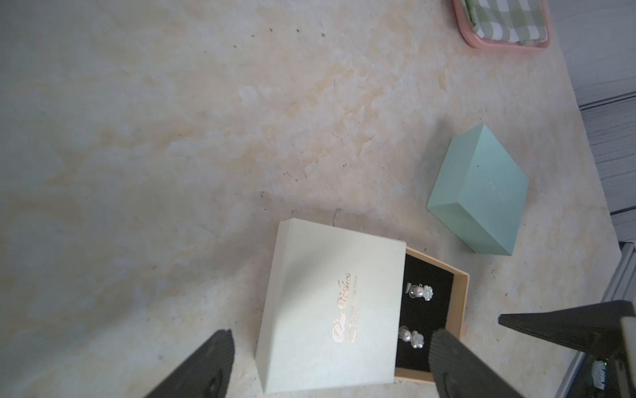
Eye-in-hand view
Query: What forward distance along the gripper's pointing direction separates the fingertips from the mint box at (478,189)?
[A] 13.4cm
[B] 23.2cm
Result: [A]
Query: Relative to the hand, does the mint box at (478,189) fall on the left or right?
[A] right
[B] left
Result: [A]
